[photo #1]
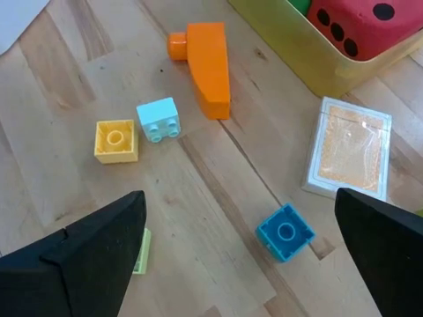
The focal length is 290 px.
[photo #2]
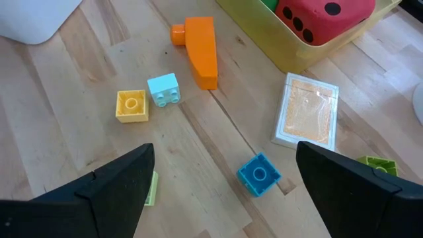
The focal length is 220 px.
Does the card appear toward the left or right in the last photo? Right
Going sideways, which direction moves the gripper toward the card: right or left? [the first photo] Right
